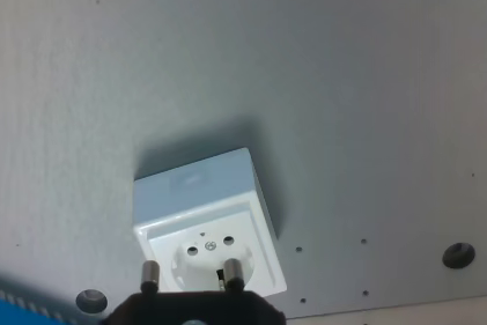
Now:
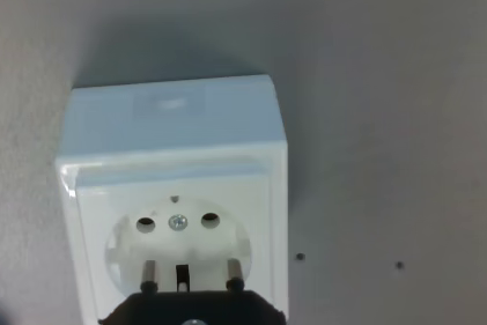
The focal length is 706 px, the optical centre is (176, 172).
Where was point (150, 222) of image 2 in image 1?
[195, 249]
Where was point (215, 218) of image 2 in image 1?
[231, 238]
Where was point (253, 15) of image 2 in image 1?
[227, 118]
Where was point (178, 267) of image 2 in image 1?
[218, 271]
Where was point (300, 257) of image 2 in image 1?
[298, 249]
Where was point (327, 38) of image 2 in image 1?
[274, 120]
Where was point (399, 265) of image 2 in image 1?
[363, 241]
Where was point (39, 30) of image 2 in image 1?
[109, 154]
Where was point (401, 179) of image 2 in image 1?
[346, 189]
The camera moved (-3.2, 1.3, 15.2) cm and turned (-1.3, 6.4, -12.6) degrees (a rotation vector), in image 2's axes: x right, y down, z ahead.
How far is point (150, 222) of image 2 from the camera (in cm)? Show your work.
Same point in image 1: (195, 249)
Lens distortion: small
With the camera's turn undone = (195, 249) rotated by (1.3, -6.4, 12.6) degrees = (101, 227)
Disparity in x = 101 - 150 = -49 px
Pixels from centre = 101 - 176 = -75 px
Depth = (focal length · move right - pixels from centre · move ahead) / disparity = (706 · (-3.2) - (-75) · 15.2) / (-49) = (-2259.2 - (-1140)) / (-49) = -1119.2 / (-49) = 22.8 cm
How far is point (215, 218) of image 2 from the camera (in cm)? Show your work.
Same point in image 1: (231, 238)
Lens distortion: small
With the camera's turn undone = (231, 238) rotated by (1.3, -6.4, 12.6) degrees = (139, 224)
Disparity in x = 139 - 215 = -76 px
Pixels from centre = 139 - 176 = -37 px
Depth = (focal length · move right - pixels from centre · move ahead) / disparity = (706 · (-3.2) - (-37) · 15.2) / (-76) = (-2259.2 - (-562.4)) / (-76) = -1696.8 / (-76) = 22.3 cm
